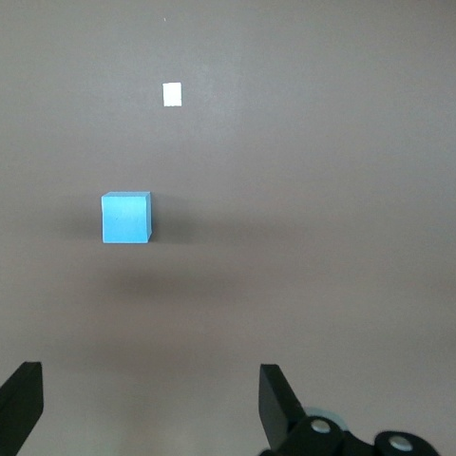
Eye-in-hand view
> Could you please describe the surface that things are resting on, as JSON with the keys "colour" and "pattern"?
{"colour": "grey", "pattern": "plain"}
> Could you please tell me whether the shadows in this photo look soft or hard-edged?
Soft and diffuse
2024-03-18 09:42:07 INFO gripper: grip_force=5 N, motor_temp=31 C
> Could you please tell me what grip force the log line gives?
5 N
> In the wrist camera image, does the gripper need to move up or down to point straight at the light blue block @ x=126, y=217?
up
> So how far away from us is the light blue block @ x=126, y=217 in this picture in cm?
around 48.1 centimetres
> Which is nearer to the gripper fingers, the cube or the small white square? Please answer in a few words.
The cube
